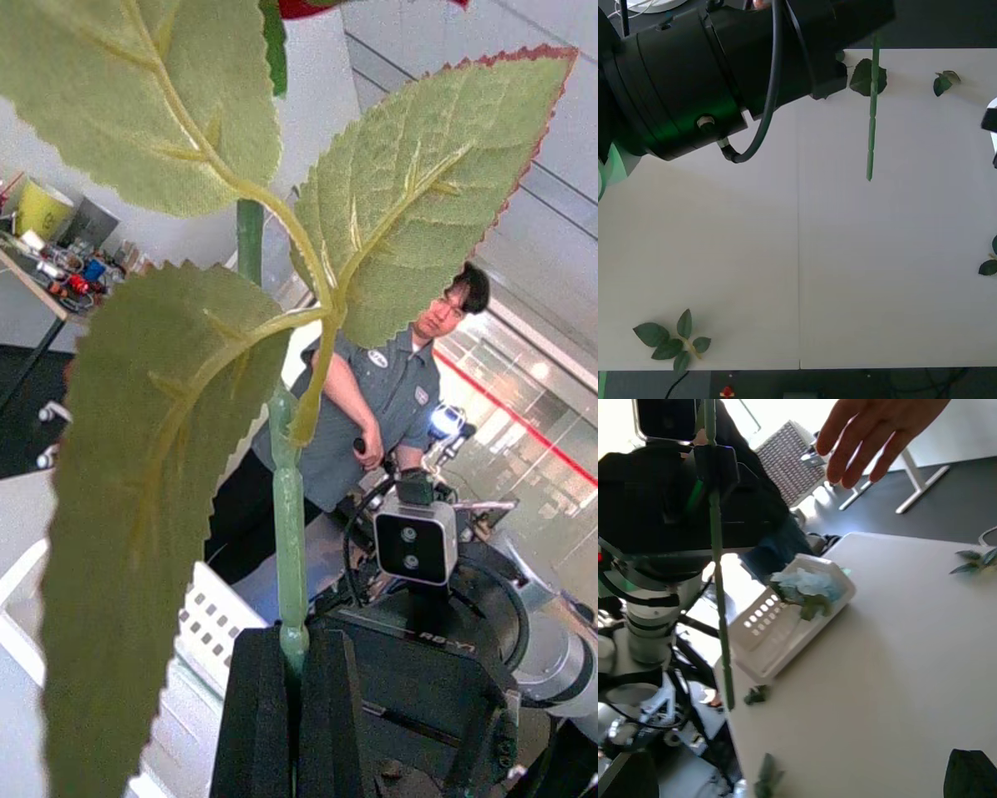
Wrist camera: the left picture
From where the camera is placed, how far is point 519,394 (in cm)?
526.2

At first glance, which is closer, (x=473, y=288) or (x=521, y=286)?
(x=473, y=288)

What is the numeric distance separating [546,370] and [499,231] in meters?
1.888

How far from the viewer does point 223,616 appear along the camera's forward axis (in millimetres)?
776

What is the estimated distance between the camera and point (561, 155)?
2.709m

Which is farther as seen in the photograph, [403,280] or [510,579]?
[510,579]

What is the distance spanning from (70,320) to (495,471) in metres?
4.710

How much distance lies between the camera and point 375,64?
3.212 meters

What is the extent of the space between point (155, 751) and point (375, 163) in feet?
2.343

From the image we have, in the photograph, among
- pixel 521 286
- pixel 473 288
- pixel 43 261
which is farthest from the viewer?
pixel 521 286

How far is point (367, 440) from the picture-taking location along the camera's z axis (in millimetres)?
1589

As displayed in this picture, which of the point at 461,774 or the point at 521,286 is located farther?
the point at 521,286

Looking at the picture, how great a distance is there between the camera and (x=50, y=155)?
218.9 cm

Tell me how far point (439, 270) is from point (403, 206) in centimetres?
1.4

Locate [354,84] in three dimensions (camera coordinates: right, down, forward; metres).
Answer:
(0.433, -2.352, 3.623)

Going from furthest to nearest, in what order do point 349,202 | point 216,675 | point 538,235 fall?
1. point 538,235
2. point 216,675
3. point 349,202

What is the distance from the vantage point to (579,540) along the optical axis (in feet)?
16.238

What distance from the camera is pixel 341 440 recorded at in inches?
65.10

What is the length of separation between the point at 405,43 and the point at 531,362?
3515 millimetres

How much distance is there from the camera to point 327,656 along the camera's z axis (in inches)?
3.57

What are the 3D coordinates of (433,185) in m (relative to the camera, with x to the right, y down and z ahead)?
(0.024, -0.037, 0.084)

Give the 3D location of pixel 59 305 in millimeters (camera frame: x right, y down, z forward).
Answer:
(-909, -363, 1862)

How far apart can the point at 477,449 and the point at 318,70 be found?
12.948ft
